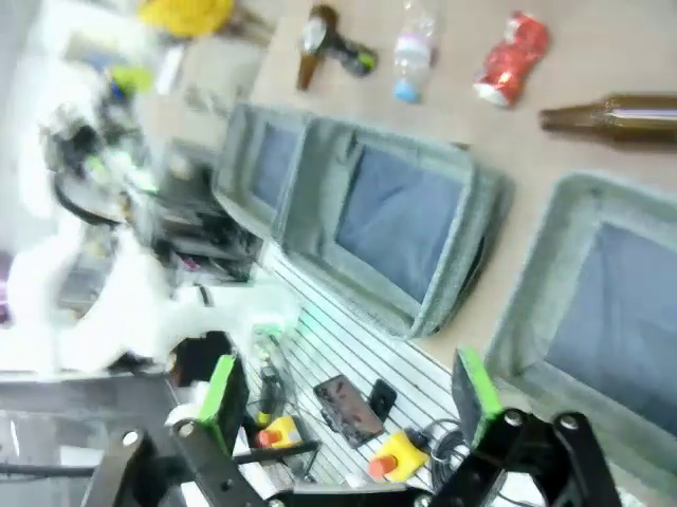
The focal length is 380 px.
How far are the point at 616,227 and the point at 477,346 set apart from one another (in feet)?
0.701

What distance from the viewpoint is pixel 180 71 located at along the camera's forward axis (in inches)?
78.17

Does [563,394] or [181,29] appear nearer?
[563,394]

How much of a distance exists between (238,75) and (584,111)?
89.73 inches

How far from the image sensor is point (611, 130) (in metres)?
0.291

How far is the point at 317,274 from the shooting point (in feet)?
1.803

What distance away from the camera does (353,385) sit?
688mm

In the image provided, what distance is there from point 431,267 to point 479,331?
10.4 cm

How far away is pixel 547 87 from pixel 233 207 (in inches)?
24.60

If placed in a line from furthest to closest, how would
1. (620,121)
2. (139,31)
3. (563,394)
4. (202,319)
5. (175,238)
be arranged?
(139,31)
(175,238)
(202,319)
(563,394)
(620,121)

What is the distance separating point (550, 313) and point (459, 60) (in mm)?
368

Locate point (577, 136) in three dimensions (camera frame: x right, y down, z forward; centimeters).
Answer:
(26.9, -14.0, 35.5)

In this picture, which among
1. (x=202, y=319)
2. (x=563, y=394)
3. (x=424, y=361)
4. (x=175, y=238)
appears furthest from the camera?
(x=175, y=238)

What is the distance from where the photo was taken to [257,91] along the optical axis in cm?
91.3

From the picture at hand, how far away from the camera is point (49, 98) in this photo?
3.605 meters

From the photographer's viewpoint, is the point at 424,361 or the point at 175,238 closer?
the point at 424,361

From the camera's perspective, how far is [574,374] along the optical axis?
1.087ft

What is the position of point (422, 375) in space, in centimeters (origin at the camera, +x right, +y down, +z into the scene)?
(14.7, 20.1, 63.5)

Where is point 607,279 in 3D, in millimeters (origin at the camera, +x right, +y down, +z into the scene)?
(272, 19, 318)

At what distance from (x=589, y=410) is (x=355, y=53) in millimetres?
612

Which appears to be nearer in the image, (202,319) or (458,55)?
(458,55)

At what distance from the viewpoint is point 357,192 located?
59.3cm

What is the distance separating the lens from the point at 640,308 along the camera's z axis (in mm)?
287
